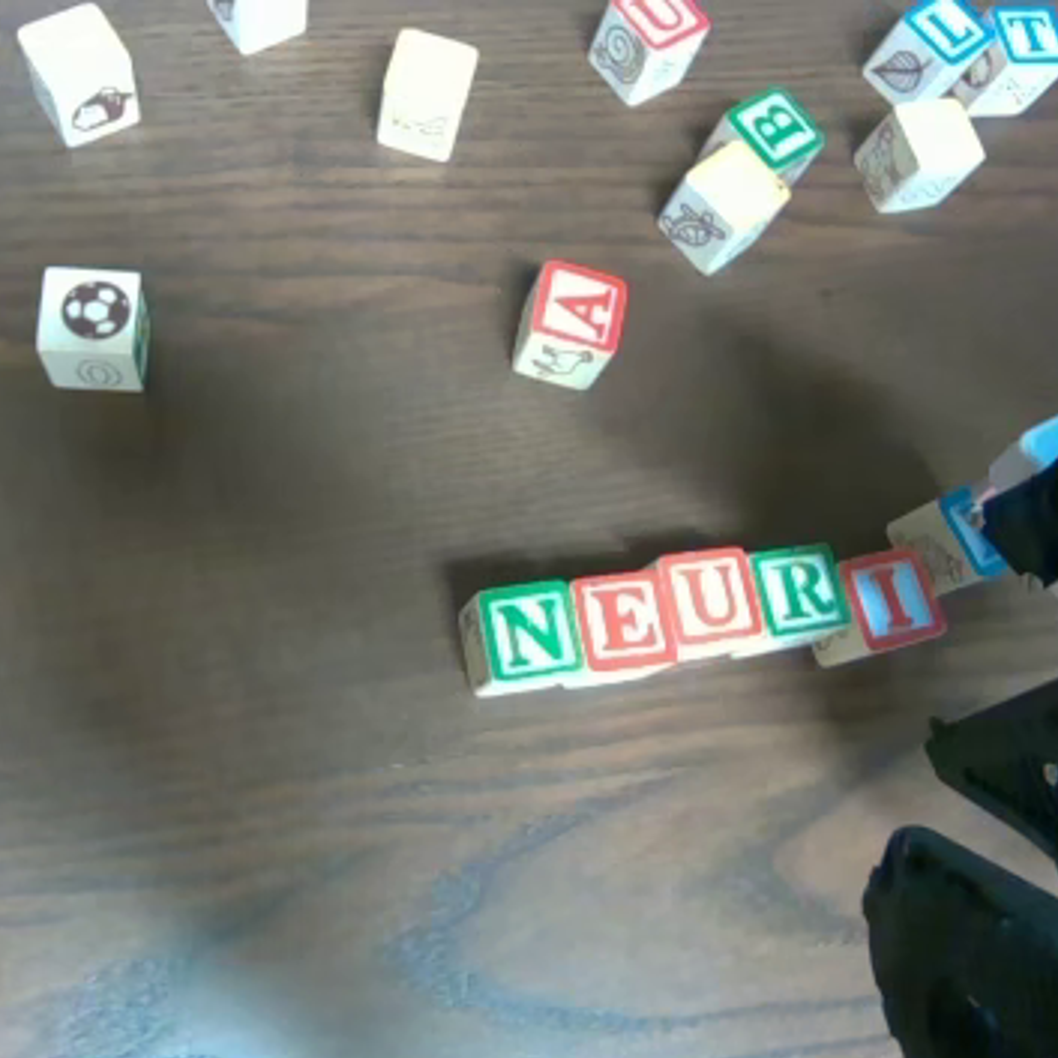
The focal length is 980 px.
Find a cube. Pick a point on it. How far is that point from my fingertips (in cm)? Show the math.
Where the fingertips would meet: pixel (381, 886), depth ≈ 9.5 cm
Cube: pixel (94, 316), depth ≈ 30.8 cm
Ahead = object depth − fingertip depth = 30.8 − 9.5 = 21.3 cm
Right of the fingertips ≈ -9.3 cm
Down from the fingertips ≈ -10.5 cm
Straight-line distance = √(ahead² + right² + down²) = √(21.3² + (-9.3)² + (-10.5)²) = 25.5 cm
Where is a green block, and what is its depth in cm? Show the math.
Position in the image: (520, 618)
Edge pixels: (467, 648), (576, 628)
Size in pixels = √((576 − 467)² + (648 − 628)²) = 111 px
Real size ≈ 3.4 cm
Depth = focal length × real size ÷ size in pixels = 980 × 3.4 ÷ 111 = 30.0 cm
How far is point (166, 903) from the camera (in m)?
0.289
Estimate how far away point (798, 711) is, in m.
0.331
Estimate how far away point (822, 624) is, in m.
0.309
